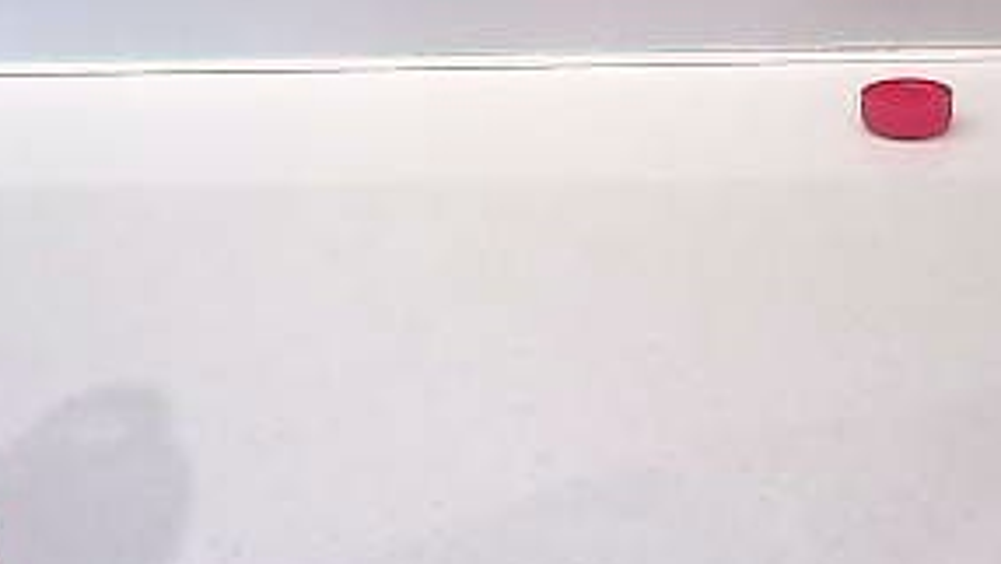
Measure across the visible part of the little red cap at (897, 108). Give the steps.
Actual size ~ 3.2 cm
Endpoints: (862, 108), (950, 108)
Size in the image = 950 - 862 = 88 px
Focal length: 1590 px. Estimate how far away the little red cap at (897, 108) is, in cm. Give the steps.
Depth = focal length * actual size / size in the image = 1590 * 3.2 / 88 = 57.8 cm
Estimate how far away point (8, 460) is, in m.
0.40
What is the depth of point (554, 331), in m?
0.45
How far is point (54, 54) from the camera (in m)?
0.68
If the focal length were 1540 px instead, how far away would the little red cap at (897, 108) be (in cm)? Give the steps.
Depth = focal length * actual size / size in the image = 1540 * 3.2 / 88 = 56.0 cm
